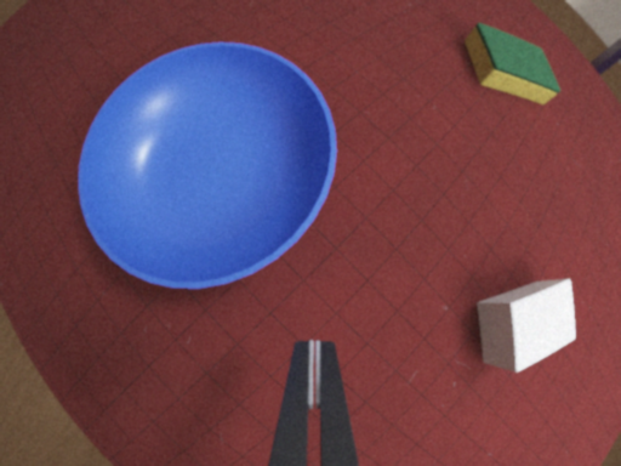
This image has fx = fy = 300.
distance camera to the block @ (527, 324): 16.2 cm
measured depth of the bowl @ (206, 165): 19.8 cm
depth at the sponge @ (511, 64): 21.6 cm
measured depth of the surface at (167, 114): 19.4 cm
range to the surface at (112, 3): 22.8 cm
